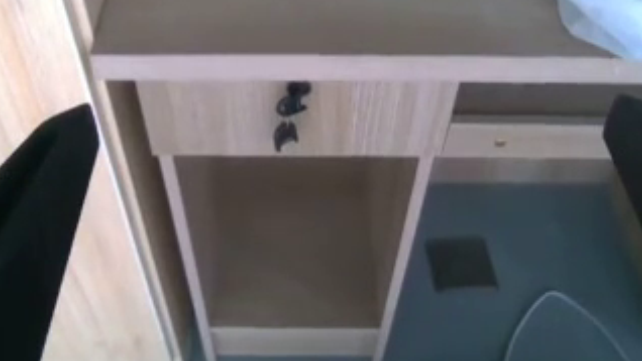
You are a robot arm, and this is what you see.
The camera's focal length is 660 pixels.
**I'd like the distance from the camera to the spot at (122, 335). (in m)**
0.900 meters

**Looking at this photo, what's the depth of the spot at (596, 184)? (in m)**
1.318 meters

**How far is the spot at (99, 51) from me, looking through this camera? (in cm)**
53.6 centimeters

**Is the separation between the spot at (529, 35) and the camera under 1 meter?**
Yes

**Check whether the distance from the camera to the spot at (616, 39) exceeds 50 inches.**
No

